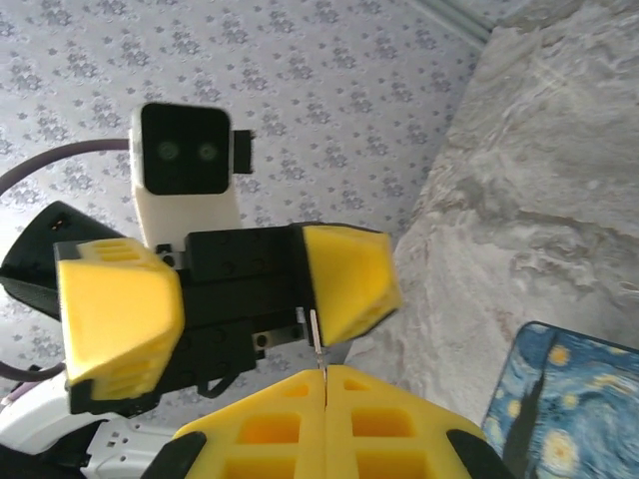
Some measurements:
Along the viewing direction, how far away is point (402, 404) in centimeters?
7.2
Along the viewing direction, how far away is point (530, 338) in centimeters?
26.7
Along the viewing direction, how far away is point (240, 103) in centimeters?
69.1
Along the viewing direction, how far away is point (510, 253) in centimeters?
43.1
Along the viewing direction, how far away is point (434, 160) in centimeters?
78.6
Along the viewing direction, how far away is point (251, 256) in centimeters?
16.7
